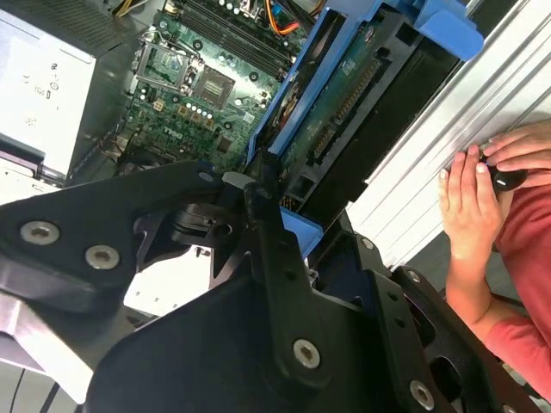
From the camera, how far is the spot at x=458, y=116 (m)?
0.480 m
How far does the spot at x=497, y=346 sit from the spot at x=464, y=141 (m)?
0.461 m
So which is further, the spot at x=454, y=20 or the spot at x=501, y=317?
The spot at x=501, y=317
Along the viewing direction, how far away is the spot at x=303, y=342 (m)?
0.068 m
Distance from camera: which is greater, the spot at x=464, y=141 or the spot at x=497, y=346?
The spot at x=497, y=346
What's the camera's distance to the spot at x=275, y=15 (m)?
0.357 m
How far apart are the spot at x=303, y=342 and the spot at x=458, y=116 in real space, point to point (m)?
0.508 m
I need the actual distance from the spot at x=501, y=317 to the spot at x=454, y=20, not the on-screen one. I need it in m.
0.768 m
